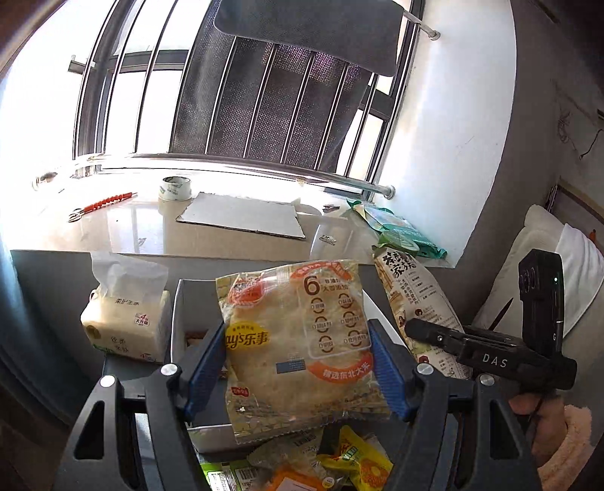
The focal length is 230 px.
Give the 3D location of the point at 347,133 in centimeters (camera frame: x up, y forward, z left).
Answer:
(46.9, 74.9, -18.3)

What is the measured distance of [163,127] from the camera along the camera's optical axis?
1.788 ft

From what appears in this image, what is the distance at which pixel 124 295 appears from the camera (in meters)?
0.263

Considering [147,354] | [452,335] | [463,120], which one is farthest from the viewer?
[463,120]

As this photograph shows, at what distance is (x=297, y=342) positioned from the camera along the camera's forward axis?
10.4 cm

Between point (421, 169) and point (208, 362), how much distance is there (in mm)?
923

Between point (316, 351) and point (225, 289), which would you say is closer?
point (316, 351)

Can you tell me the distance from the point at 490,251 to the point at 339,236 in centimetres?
62.8

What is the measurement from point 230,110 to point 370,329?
2.425 feet

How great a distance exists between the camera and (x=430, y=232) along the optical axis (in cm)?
72.8

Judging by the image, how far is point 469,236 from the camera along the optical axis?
576mm

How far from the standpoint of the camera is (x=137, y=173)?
64.0 cm

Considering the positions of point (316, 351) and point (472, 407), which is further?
point (316, 351)

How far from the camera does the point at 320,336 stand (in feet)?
0.344

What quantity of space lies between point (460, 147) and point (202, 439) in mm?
935

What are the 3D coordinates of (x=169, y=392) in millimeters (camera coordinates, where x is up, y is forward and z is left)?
(-45, 61, 44)

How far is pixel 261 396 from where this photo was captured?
97 millimetres

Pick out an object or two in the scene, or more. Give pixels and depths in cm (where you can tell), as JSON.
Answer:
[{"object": "white box", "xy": [181, 314]}, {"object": "windowsill", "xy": [132, 230], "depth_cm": 35.9}, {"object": "tissue pack", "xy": [125, 325], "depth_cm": 23.9}]
